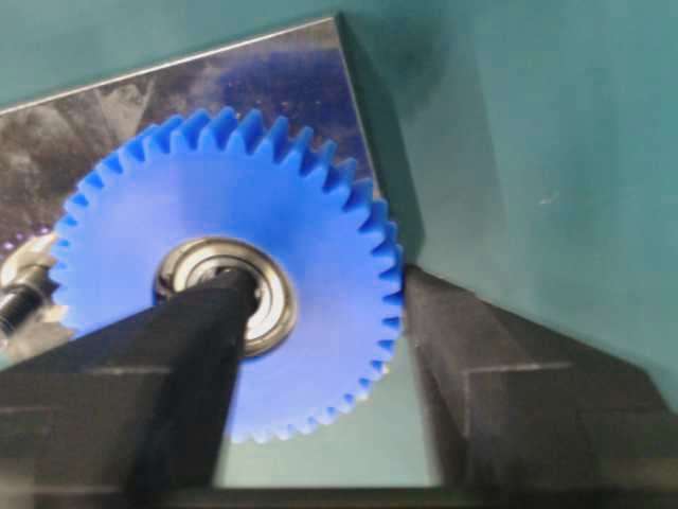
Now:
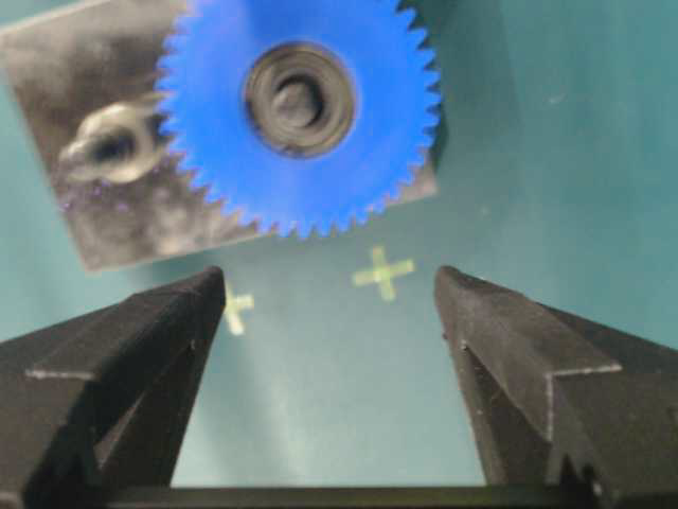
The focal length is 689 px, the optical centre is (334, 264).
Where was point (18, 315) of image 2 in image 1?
out of view
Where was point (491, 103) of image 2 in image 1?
[471, 207]
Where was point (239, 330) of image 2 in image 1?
hidden
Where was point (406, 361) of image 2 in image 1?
[380, 458]
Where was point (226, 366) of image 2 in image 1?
hidden
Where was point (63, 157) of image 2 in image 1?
out of view
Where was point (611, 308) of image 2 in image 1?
hidden
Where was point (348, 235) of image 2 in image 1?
hidden
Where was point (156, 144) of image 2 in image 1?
hidden
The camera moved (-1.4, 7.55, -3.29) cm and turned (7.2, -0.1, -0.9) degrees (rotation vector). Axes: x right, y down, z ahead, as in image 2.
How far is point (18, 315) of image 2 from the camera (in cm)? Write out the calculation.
Match in image 1: out of view, so can't triangulate
Estimated depth ≈ 32.2 cm
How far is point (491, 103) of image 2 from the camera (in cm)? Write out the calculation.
Match in image 1: (471, 207)
Lens distortion: small
Corrected for the turn = (471, 207) rotated by (-7.2, 0.1, 0.9) degrees = (472, 296)
Disparity in y = 296 - 103 = 193 px
Pixels from centre = 296 - 264 = 32 px
Depth = (focal length * move down - pixels from centre * move ahead) / disparity = (689 * 7.55 - 32 * (-3.29)) / 193 = (5201.95 - (-105.28)) / 193 = 5307.23 / 193 = 27.5 cm
